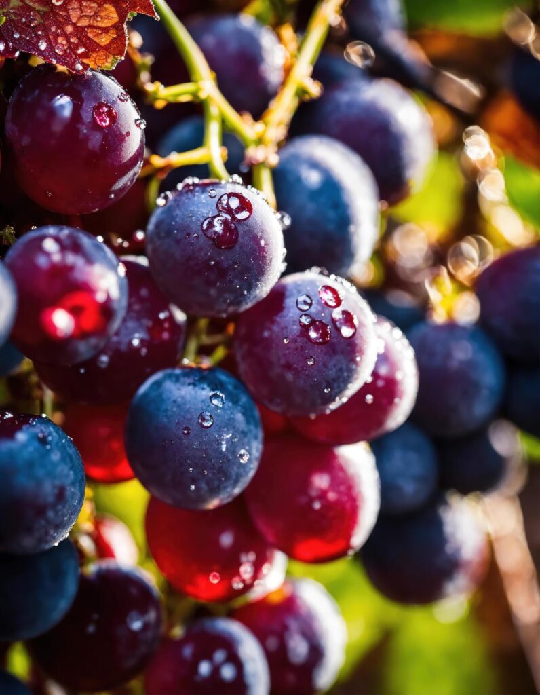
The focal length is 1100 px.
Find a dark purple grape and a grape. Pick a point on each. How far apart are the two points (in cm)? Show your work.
Dark purple grape: at (125, 347), depth: about 13.5 cm
Grape: at (74, 139), depth: about 12.2 cm
Offset across the image: about 2.4 cm
Depth offset = 13.5 - 12.2 = 1.3 cm
Total distance = sqrt(offset across the image^2 + depth offset^2) = sqrt(2.4^2 + 1.3^2) = 2.7 cm
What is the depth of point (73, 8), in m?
0.13
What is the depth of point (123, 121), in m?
0.12
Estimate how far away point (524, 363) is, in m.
0.19
